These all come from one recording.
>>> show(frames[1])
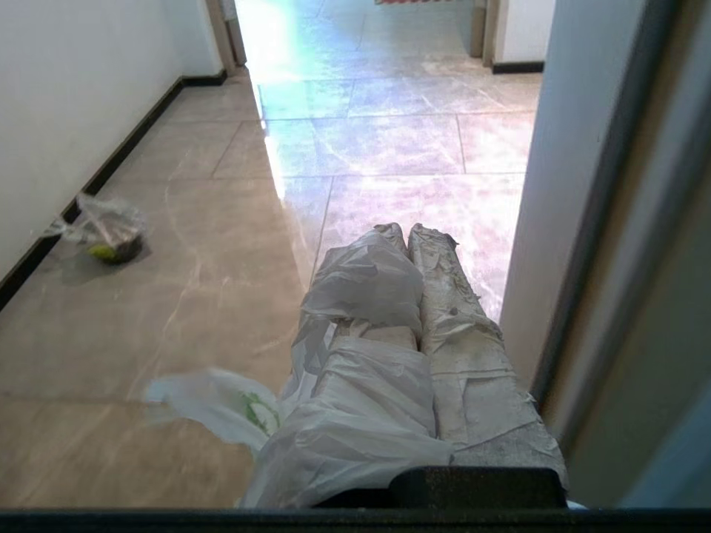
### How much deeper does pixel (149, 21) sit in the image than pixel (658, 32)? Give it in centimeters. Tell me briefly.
159 centimeters, approximately.

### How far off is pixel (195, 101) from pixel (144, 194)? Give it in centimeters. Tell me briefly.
It's about 68 centimeters.

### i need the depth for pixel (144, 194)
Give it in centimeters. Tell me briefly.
150 centimeters or so.

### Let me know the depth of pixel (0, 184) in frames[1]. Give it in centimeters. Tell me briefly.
The depth is 118 centimeters.

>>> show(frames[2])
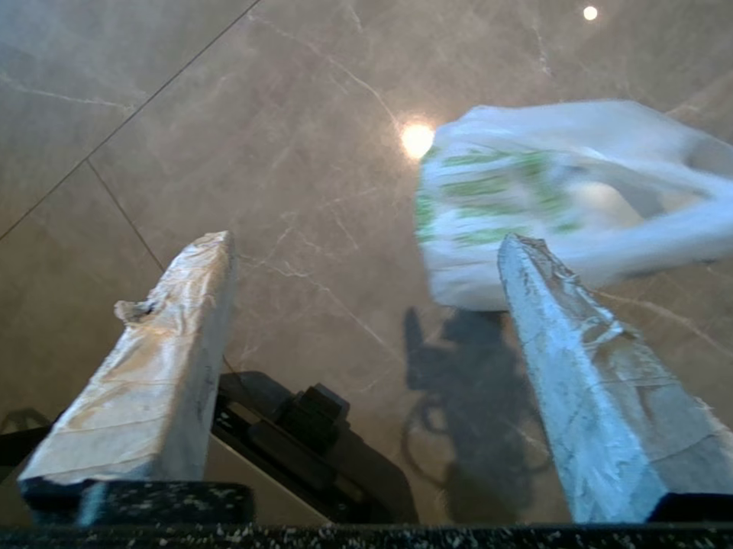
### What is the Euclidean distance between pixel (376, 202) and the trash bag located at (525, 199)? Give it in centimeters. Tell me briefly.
About 23 centimeters apart.

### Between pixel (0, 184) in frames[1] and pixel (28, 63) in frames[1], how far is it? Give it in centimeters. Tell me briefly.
I'd say 35 centimeters.

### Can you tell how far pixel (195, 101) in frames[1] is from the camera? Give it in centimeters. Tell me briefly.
It's 200 centimeters away.

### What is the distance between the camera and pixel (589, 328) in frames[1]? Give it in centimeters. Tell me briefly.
I'd say 37 centimeters.

